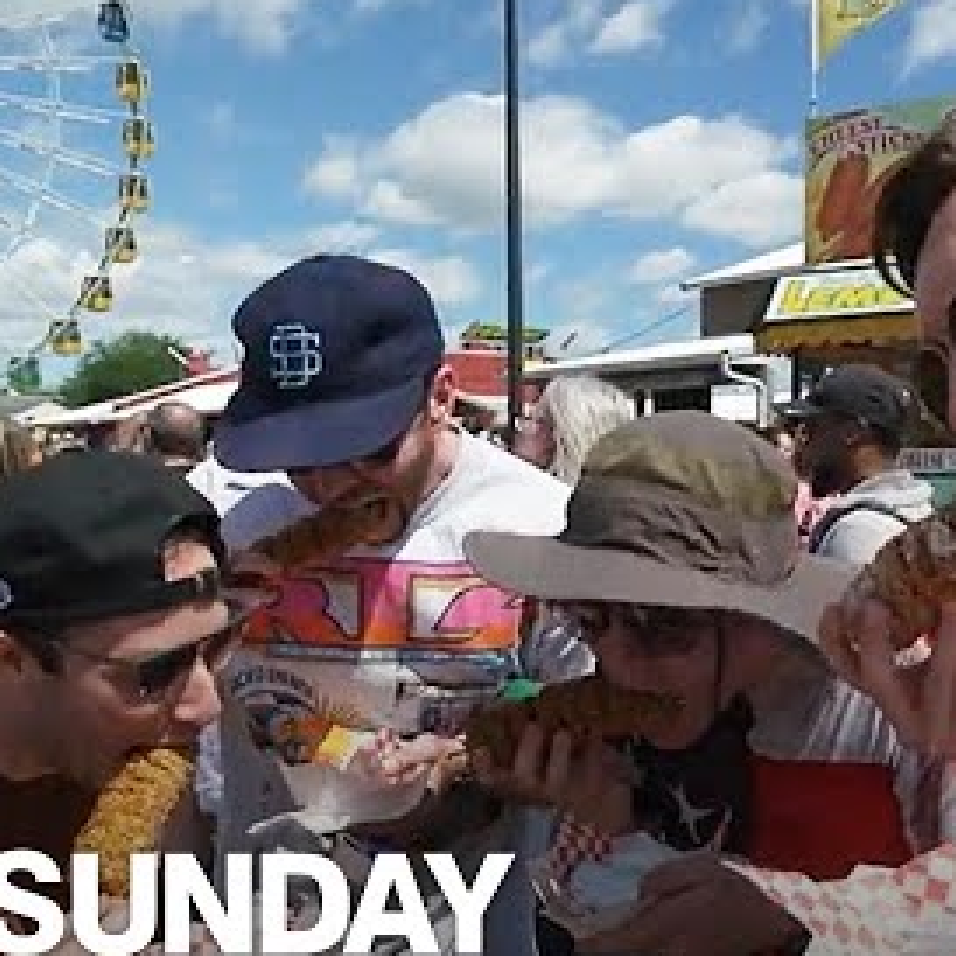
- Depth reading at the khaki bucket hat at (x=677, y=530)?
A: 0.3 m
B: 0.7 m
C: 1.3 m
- C
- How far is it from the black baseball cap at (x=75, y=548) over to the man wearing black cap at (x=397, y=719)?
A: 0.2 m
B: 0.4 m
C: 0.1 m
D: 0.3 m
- B
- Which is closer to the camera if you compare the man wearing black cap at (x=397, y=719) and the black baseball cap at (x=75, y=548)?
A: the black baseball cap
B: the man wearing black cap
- A
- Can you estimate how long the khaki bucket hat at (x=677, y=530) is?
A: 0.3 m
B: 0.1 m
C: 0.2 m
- A
